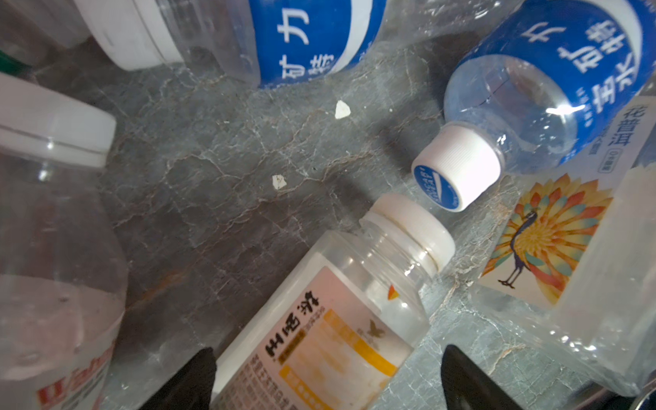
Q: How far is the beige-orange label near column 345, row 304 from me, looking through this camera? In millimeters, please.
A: 85 millimeters.
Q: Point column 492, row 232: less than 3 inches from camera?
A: no
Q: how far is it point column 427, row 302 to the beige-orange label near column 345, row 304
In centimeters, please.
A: It's about 9.3 centimeters.
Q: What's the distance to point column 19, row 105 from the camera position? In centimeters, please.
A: It's about 7.2 centimeters away.
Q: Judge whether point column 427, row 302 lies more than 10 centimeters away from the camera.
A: yes
